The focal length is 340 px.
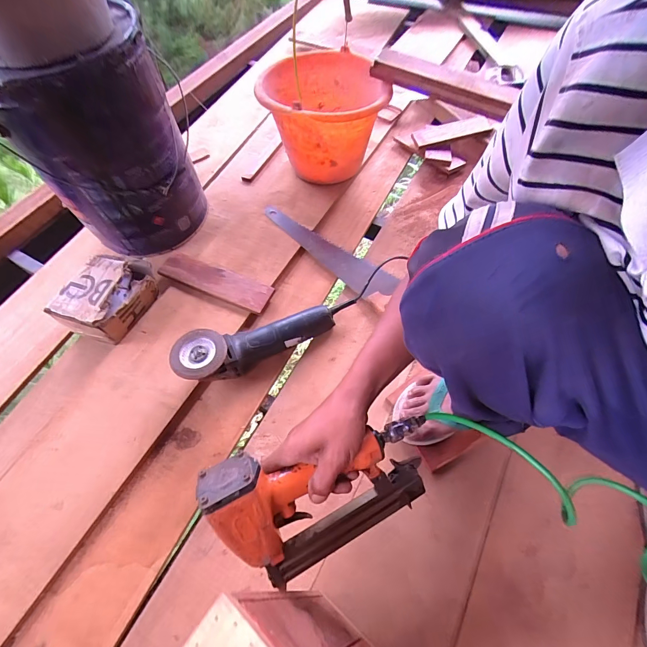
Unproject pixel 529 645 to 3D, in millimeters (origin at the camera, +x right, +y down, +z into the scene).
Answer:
(265, 413, 441)

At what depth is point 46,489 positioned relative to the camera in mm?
536

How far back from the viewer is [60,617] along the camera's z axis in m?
0.47

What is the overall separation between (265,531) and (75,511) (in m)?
0.37

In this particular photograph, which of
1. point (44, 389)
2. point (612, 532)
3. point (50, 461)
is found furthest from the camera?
point (44, 389)

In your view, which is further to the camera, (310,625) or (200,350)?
(200,350)

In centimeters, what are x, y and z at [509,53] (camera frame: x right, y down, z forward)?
(58.6, -84.9, 108.3)

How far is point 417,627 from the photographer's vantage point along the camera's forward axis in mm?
457

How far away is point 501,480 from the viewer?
533mm

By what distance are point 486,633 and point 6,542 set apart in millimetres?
684

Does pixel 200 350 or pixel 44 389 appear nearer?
pixel 200 350

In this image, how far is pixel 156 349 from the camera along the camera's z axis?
2.133ft

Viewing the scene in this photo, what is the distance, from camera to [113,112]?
521mm

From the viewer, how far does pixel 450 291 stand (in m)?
0.21

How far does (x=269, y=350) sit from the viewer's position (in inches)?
24.31

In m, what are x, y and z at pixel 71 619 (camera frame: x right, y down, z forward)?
(-0.348, 0.407, 0.474)

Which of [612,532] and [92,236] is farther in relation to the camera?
[92,236]

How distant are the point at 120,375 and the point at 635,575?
840mm

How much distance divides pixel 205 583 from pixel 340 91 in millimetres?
979

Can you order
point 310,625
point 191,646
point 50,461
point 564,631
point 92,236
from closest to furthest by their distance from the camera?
point 191,646
point 310,625
point 564,631
point 50,461
point 92,236

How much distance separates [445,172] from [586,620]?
0.85 meters

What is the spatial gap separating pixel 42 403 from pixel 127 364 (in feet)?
0.51

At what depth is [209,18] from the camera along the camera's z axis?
1.94m
